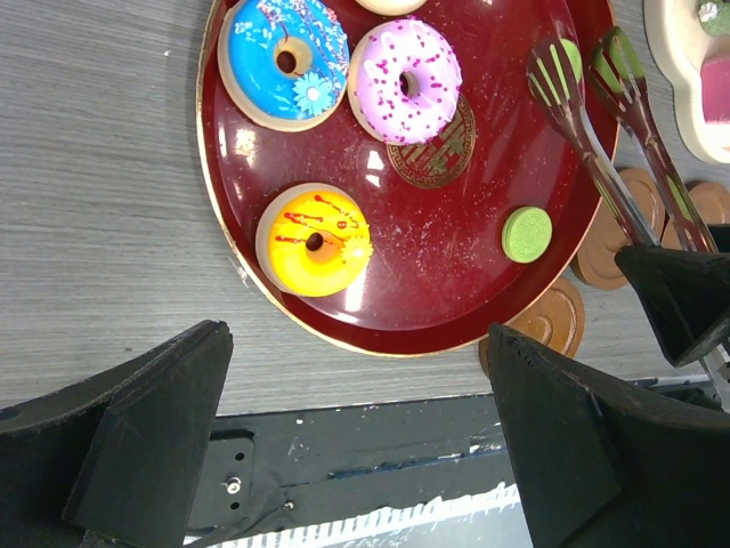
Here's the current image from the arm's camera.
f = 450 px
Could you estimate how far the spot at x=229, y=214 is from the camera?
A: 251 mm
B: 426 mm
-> A
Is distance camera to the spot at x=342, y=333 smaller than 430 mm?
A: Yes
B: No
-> A
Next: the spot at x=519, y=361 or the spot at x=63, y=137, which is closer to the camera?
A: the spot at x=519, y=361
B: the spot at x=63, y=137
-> A
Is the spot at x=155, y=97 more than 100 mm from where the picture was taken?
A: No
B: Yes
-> B
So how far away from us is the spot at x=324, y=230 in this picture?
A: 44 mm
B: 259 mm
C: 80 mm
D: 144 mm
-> B
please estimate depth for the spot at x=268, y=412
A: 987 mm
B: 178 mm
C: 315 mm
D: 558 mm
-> C
